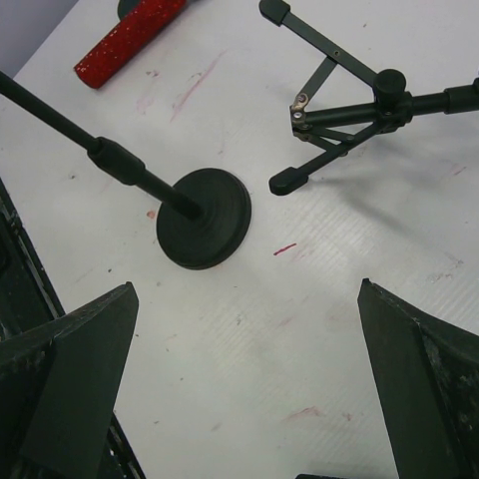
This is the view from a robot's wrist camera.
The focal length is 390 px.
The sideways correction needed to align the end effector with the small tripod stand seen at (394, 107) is ten centimetres to the right.
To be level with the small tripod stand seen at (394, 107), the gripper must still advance seventeen centimetres.
